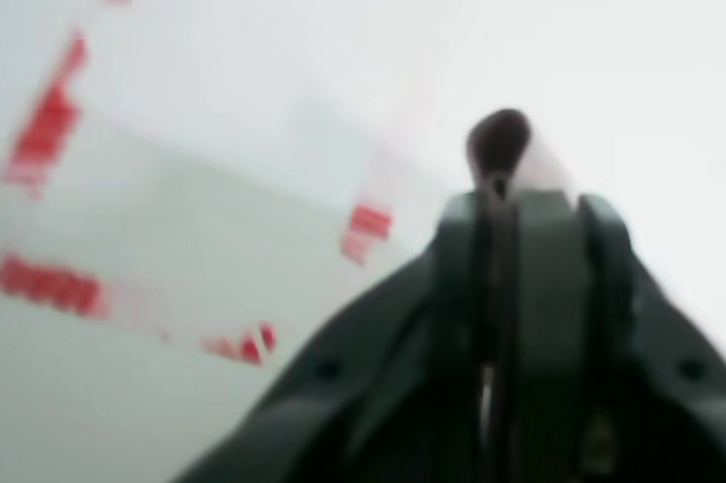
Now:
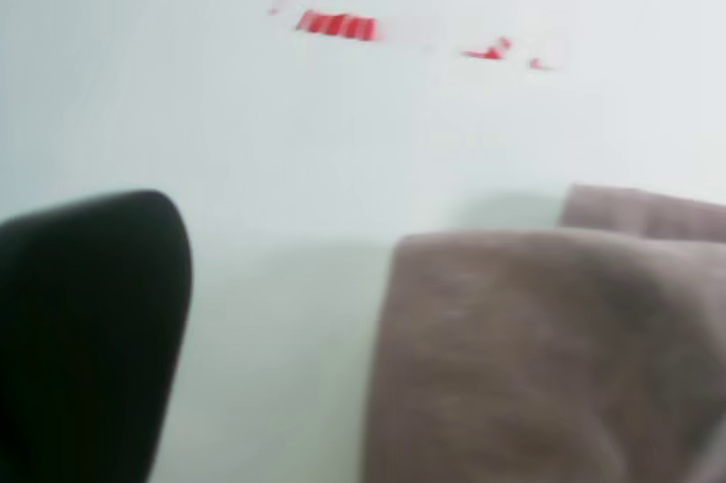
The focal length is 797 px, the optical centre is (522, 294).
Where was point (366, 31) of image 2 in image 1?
[84, 300]
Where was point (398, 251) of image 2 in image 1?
out of view
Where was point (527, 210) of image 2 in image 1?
out of view
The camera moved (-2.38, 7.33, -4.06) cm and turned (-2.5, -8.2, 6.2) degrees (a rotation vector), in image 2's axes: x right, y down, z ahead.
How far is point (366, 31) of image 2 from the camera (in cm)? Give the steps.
In image 1: (84, 300)
Lens distortion: small
Without the rotation = (84, 300) rotated by (2.5, 8.2, -6.2) degrees = (224, 304)
Disparity in y = 304 - 31 = 273 px
Pixels from centre = 304 - 294 = 10 px
Depth = (focal length × move down - pixels from centre × move ahead) / disparity = (797 × 7.33 - 10 × (-4.06)) / 273 = (5842.01 - (-40.6)) / 273 = 5882.61 / 273 = 21.5 cm
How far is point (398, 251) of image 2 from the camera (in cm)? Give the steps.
In image 1: out of view, so can't triangulate
Estimated depth ≈ 18.8 cm
